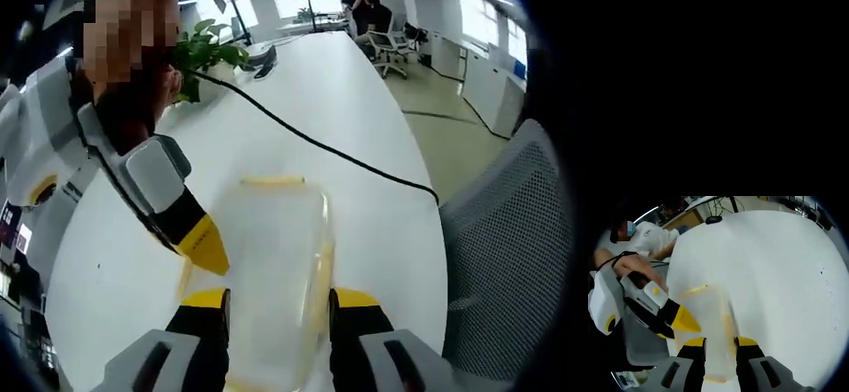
Work out how far the container at (712, 318) is from the camera's viewpoint. I need it in mm. Answer: 212 mm
Does pixel (713, 338) lie beyond 500 mm of the camera? Answer: no
The container at (712, 318) from pixel (731, 242), distance? I need it in mm. Answer: 258 mm
How far away does pixel (678, 241) sit from the point where this was shot? I need it in mm. Answer: 398 mm
